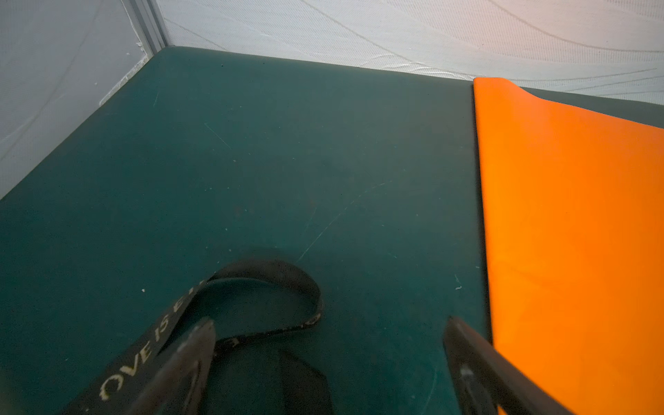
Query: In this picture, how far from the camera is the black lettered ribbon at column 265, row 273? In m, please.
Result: 0.165 m.
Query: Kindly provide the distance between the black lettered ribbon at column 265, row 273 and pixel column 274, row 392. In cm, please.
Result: 6.4 cm.
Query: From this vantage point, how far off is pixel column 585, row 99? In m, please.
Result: 0.360 m.
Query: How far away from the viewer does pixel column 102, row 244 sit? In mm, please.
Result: 171 mm.
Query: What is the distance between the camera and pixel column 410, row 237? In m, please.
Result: 0.193 m.
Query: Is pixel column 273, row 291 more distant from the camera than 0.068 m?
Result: Yes.
